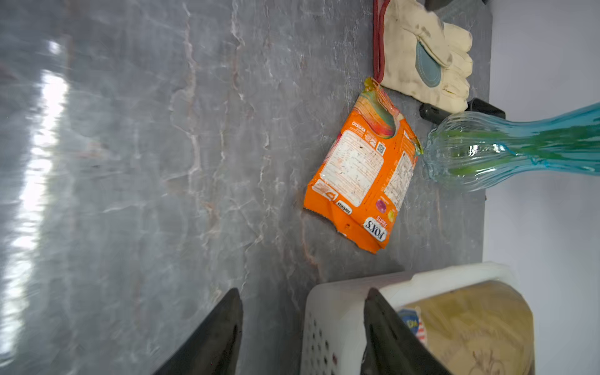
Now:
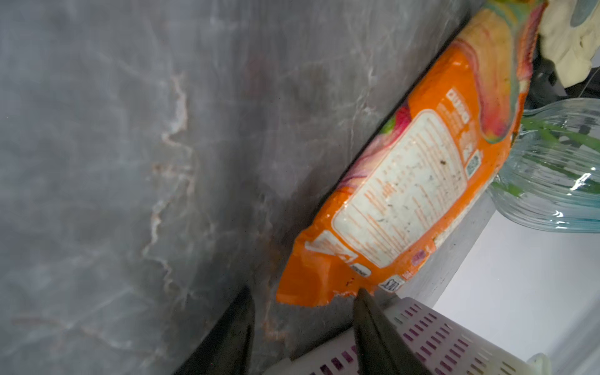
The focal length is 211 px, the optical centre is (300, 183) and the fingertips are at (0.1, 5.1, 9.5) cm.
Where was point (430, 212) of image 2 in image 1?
[367, 171]
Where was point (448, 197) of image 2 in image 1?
[374, 163]
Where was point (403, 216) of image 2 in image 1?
[351, 171]
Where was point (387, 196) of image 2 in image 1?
[340, 162]
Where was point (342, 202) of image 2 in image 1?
[323, 170]
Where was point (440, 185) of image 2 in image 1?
[365, 157]
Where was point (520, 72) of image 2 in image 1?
[393, 111]
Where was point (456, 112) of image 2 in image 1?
[358, 128]
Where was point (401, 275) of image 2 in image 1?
[376, 219]
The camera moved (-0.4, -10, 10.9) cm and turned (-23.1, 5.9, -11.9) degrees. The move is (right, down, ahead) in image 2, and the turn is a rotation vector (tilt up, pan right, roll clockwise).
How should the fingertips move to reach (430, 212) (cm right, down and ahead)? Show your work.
Match in image 1: (367, 171)
Lens distortion: small
With the camera's turn undone = (367, 171) rotated by (23.1, -5.9, 11.9) degrees = (359, 95)
Shift in y = 95 - 212 = -117 px
Pixels from centre = 95 - 183 = -88 px
Depth = (focal length × move down - pixels from centre × move ahead) / shift = (211 × (-10) - (-88) × 10.9) / (-117) = (-2110 - (-959.2)) / (-117) = -1150.8 / (-117) = 9.8 cm
Right of the camera = (x - centre x) × depth / focal length = (430 - 300) × 9.8 / 211 = 6.0 cm
Down from the camera = (y - centre y) × depth / focal length = (212 - 183) × 9.8 / 211 = 1.3 cm
Offset = (right, down, depth) - fingertips = (6.0, 1.3, 9.8) - (0.1, 5.1, 9.5) = (5.9, -3.8, 0.3) cm
Between the fingers? no
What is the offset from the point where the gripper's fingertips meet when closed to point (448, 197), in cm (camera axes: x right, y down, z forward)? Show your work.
Match in image 1: (374, 163)
Lens distortion: small
With the camera's turn undone = (374, 163) rotated by (23.1, -5.9, 11.9) degrees = (369, 87)
Shift in y = 87 - 197 = -110 px
Pixels from centre = 87 - 183 = -96 px
Depth = (focal length × move down - pixels from centre × move ahead) / shift = (211 × (-10) - (-96) × 10.9) / (-110) = (-2110 - (-1046.4)) / (-110) = -1063.6 / (-110) = 9.7 cm
Right of the camera = (x - centre x) × depth / focal length = (448 - 300) × 9.7 / 211 = 6.8 cm
Down from the camera = (y - centre y) × depth / focal length = (197 - 183) × 9.7 / 211 = 0.6 cm
Offset = (right, down, depth) - fingertips = (6.8, 0.6, 9.7) - (0.1, 5.1, 9.5) = (6.7, -4.5, 0.2) cm
Between the fingers? no
